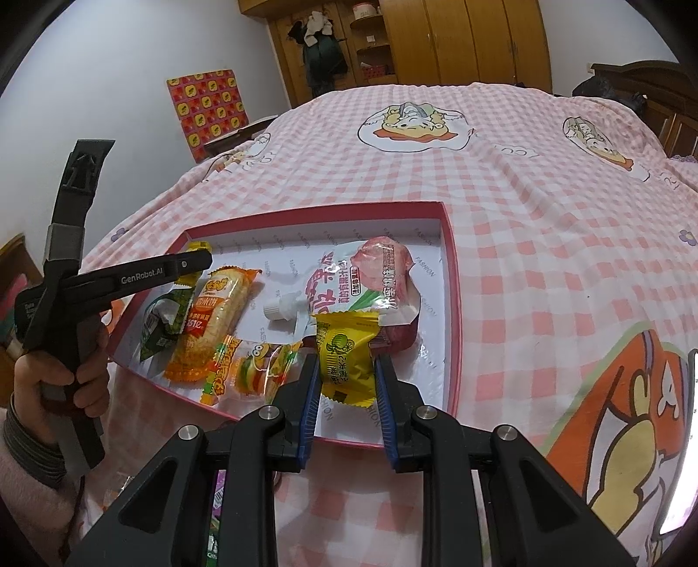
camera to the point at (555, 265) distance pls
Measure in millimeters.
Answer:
Approx. 158 mm
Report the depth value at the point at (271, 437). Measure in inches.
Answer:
Approx. 2.7 in
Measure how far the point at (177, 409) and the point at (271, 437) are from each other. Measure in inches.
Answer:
Approx. 5.5 in
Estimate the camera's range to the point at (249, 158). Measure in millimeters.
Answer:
Approx. 598 mm
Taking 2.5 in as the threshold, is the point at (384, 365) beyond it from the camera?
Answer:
Yes
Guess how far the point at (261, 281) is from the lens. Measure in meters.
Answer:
Approx. 0.217 m
